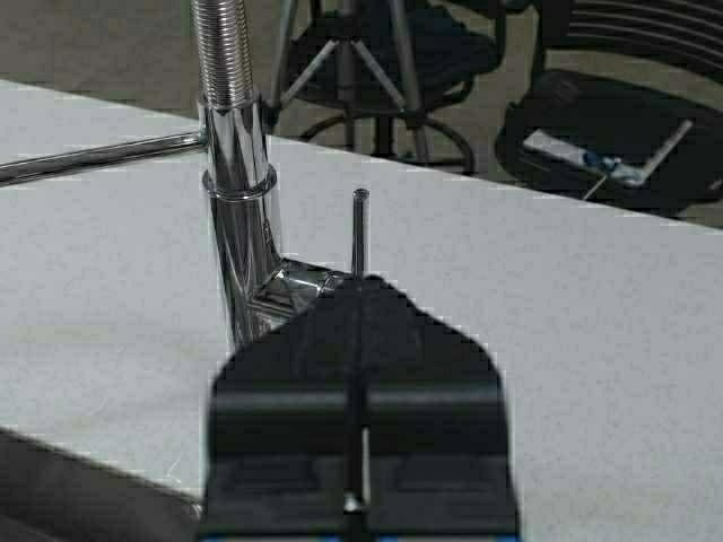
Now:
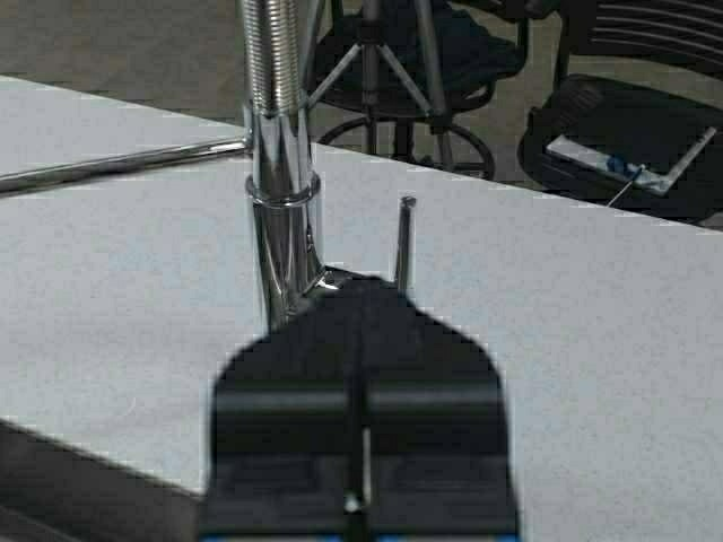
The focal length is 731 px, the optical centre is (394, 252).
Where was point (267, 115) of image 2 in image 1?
[220, 110]
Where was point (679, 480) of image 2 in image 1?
[640, 464]
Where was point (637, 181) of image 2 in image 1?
[613, 174]
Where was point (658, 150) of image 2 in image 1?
[634, 143]
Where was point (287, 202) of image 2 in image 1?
[243, 196]
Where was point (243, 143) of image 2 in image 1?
[198, 138]
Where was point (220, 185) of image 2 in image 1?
[192, 183]
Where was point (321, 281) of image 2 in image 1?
[280, 273]
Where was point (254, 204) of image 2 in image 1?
[211, 198]
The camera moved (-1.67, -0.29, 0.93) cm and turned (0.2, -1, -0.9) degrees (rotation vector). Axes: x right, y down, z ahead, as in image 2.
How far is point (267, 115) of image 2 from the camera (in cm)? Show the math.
Same point in image 1: (220, 110)
Lens distortion: small
Without the rotation = (220, 110) rotated by (-0.2, 1, 0.9) degrees = (236, 111)
Disparity in x = 236 - 267 = -31 px
Pixels from centre = 236 - 394 = -158 px
Depth = (focal length * move right - pixels from centre * move ahead) / disparity = (731 * (-1.67) - (-158) * 0.93) / (-31) = (-1220.77 - (-146.94)) / (-31) = -1073.83 / (-31) = 34.6 cm
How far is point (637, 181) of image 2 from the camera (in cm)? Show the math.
Same point in image 1: (613, 174)
Lens distortion: small
Without the rotation = (613, 174) rotated by (-0.2, 1, 0.9) degrees = (628, 180)
Disparity in x = 628 - 637 = -9 px, too small to triangulate
Depth ~ 142.3 cm
